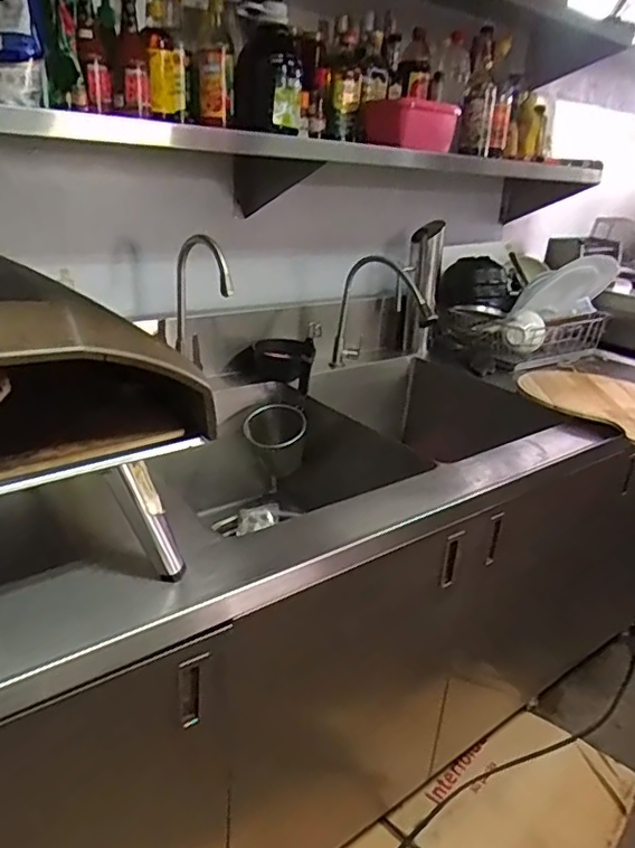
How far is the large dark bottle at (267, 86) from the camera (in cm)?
121.6
